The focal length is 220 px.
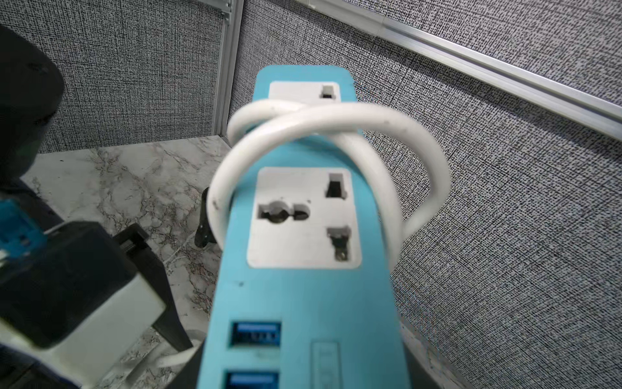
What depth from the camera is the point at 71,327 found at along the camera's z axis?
71 millimetres

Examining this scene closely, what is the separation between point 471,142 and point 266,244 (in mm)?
465

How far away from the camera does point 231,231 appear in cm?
6.9

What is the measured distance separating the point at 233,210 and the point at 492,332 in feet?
1.954

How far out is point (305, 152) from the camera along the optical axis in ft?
0.281

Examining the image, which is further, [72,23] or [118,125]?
[118,125]

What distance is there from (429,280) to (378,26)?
510 mm

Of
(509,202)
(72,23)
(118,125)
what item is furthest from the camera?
(118,125)

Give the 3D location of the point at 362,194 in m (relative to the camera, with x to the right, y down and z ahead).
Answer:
(0.021, 0.002, 0.076)

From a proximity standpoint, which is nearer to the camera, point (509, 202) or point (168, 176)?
point (509, 202)

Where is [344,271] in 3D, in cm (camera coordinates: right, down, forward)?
(1.2, 2.2, 6.4)

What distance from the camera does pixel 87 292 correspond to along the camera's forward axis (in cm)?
7.5

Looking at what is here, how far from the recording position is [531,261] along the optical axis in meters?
0.372

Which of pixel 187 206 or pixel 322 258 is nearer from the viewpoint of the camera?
pixel 322 258

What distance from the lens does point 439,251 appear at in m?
0.474

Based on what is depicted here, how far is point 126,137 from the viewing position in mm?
681

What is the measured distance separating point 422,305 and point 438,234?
0.572ft

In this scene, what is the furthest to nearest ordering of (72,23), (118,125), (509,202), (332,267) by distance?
(118,125) > (72,23) > (509,202) > (332,267)

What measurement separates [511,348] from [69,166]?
102.5 cm

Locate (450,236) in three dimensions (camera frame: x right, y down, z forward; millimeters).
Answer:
(307, 92, 455)

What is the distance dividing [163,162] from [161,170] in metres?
0.035

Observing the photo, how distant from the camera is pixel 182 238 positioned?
496 millimetres

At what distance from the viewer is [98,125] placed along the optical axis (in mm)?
615
